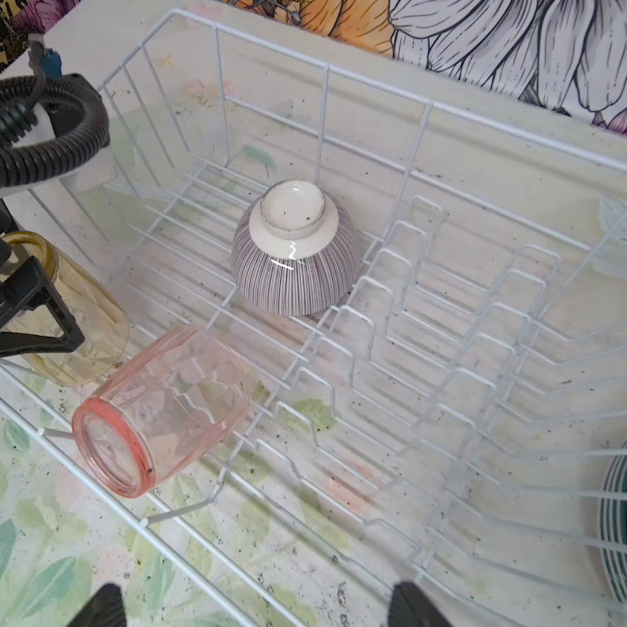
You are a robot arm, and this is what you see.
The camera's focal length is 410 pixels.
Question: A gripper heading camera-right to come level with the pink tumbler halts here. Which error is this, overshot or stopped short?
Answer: Overshot

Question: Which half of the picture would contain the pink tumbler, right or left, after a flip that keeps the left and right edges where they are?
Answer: Left

